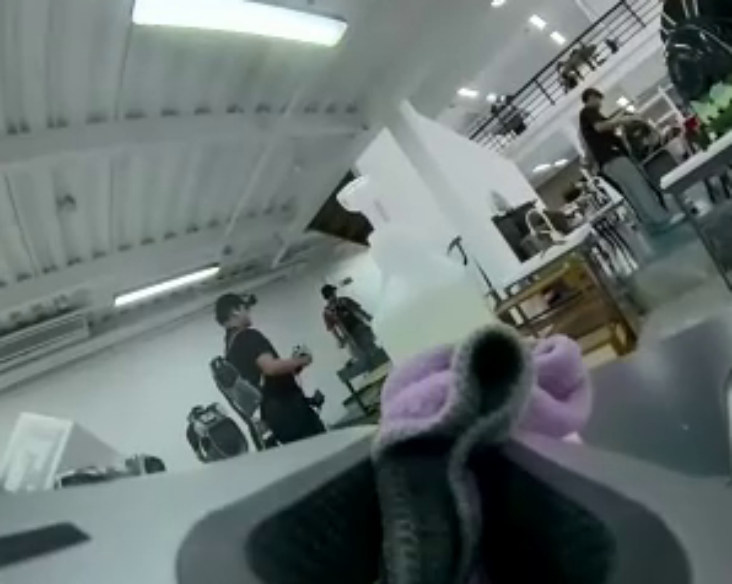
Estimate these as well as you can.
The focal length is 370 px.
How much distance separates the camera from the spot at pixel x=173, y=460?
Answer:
3.93 m
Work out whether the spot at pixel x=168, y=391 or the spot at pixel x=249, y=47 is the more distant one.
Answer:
The spot at pixel x=168, y=391
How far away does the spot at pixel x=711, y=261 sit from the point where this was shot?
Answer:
1.77 m
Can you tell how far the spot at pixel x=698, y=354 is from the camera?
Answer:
0.29 m
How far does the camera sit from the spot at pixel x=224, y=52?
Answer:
2.01 m
